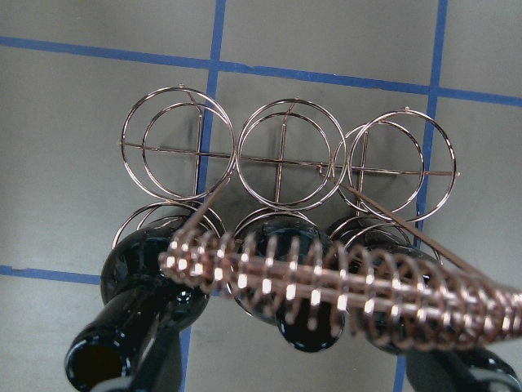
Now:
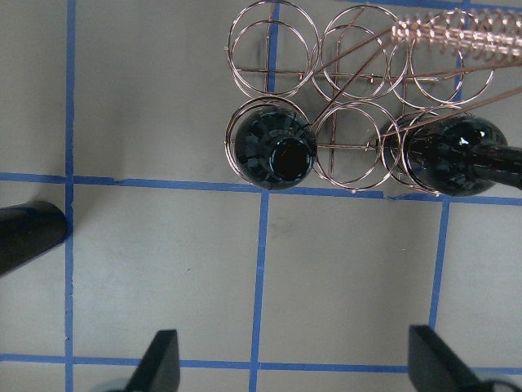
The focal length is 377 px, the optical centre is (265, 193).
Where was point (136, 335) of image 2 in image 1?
out of view
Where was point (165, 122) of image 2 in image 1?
[76, 206]
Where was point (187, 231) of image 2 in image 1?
hidden
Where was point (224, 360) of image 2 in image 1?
out of view
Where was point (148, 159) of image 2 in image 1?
[53, 247]
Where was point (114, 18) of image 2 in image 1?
[26, 85]
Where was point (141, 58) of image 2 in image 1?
[53, 131]
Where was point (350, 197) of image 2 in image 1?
hidden
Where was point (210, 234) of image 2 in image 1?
hidden
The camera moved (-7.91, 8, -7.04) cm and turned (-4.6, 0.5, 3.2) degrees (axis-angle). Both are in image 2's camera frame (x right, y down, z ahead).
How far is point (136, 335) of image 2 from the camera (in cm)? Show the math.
Match in image 1: out of view, so can't triangulate
Depth by eye ≈ 49.5 cm
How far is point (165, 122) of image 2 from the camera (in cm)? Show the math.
Match in image 1: (76, 206)
Lens distortion: small
Without the rotation = (76, 206) rotated by (4.6, -0.5, -3.2) degrees = (72, 186)
Disparity in x = 72 − 165 = -93 px
Pixels from centre = 72 − 265 = -193 px
Depth = (focal length × move right − pixels from centre × move ahead) / disparity = (377 × (-7.91) − (-193) × (-7.04)) / (-93) = (-2982.07 − 1358.72) / (-93) = -4340.79 / (-93) = 46.7 cm
